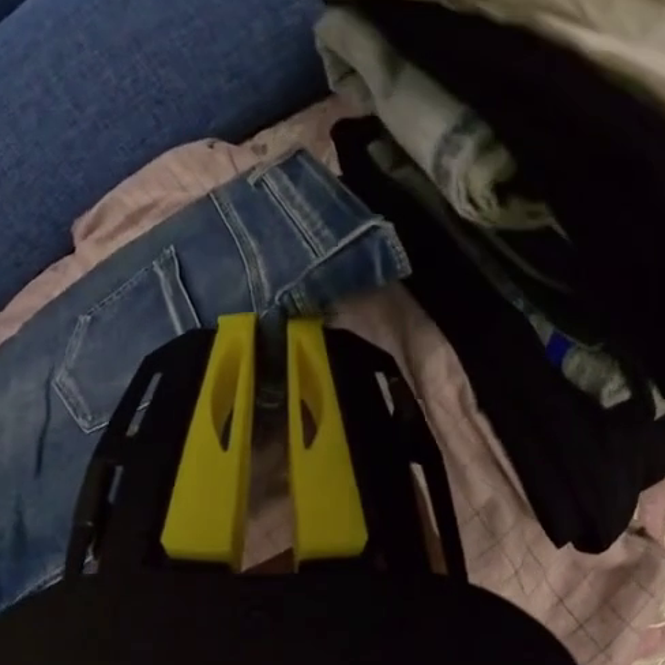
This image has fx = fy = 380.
(1) The back pocket near [120, 331] to point [105, 126], how far, in millimeters? A rough figure will do.
Solution: 281
(2) Is the gap between the camera and point [194, 117] smaller than 300 millimetres?
Solution: no
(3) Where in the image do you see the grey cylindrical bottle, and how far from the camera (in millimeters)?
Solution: not in frame
(4) Give me the depth of point [547, 346]. Answer in millimeters. A rough figure will do.
Solution: 250
